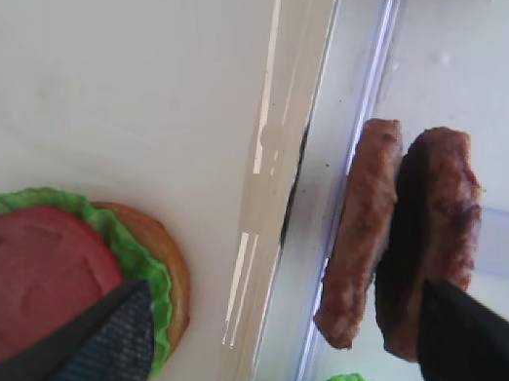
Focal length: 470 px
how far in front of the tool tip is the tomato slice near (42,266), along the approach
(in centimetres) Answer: Close to 9.0 centimetres.
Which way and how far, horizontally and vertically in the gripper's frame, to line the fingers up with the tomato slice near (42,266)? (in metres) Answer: It's 0.110 metres to the left and 0.035 metres down in the gripper's frame.
